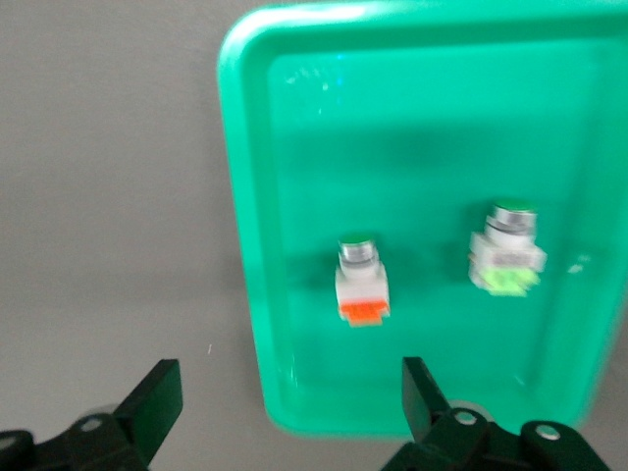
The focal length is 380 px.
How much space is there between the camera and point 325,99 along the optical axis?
0.248 meters

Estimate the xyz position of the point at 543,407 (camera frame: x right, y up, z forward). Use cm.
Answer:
(19.4, -14.4, 32.3)

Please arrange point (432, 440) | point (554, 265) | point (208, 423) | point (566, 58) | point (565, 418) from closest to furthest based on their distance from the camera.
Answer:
point (432, 440) < point (566, 58) < point (554, 265) < point (565, 418) < point (208, 423)

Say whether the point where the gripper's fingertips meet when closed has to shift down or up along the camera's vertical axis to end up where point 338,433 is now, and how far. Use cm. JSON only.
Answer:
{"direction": "down", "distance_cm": 10.9}

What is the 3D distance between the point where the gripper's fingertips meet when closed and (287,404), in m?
0.188

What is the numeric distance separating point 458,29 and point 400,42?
0.108ft

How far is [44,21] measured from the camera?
240mm

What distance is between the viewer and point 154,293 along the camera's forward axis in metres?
0.321

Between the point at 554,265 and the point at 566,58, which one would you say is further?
the point at 554,265

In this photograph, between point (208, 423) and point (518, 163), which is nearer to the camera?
point (518, 163)

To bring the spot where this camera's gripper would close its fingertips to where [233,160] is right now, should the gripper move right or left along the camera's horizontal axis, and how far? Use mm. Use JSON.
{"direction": "left", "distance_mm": 43}

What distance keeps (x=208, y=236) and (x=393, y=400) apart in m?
0.220

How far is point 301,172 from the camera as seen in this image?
269 mm

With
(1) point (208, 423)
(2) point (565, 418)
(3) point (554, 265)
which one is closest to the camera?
(3) point (554, 265)

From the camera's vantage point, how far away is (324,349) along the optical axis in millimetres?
333

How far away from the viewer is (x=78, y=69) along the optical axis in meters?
0.250

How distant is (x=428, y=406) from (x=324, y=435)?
10.14 inches

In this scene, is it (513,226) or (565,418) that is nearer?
(513,226)

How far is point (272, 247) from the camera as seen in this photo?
28.2cm

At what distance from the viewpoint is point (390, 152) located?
0.853ft

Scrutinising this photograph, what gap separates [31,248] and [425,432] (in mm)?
335

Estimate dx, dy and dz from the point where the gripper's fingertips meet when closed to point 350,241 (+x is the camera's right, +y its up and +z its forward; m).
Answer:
(0.034, 0.061, 0.108)

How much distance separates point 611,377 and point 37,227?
0.496 m

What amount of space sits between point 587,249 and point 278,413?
0.901ft

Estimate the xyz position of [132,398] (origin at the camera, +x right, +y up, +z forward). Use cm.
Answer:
(-5.9, -5.1, 12.0)

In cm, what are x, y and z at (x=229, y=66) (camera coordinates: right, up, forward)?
(-5.0, 9.9, 21.6)

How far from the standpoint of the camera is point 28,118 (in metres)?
0.266
